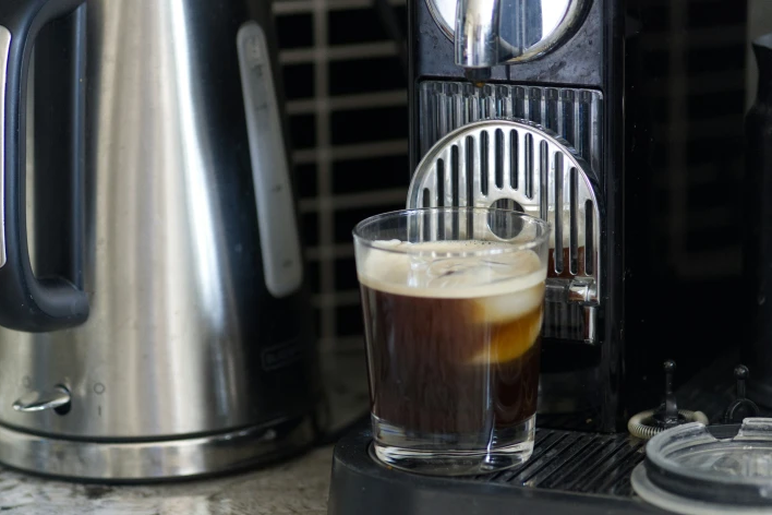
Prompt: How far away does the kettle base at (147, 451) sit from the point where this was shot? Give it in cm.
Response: 89.6 centimeters.

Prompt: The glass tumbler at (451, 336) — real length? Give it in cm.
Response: 11.1 centimeters.

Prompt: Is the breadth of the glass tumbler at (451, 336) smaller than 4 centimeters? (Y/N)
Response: N.

